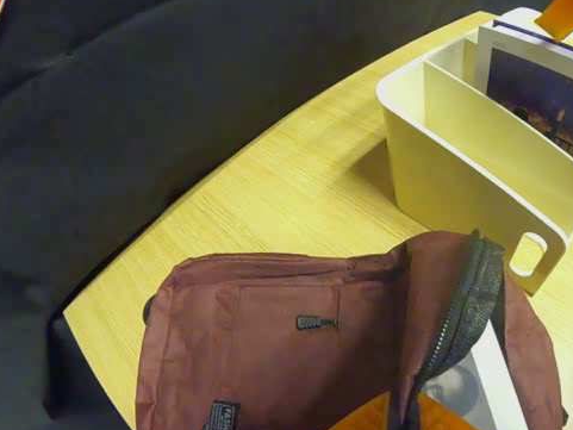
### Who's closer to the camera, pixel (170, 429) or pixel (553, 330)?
pixel (170, 429)

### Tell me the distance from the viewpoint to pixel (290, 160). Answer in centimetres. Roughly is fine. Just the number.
58

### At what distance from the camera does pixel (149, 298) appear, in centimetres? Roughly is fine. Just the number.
48

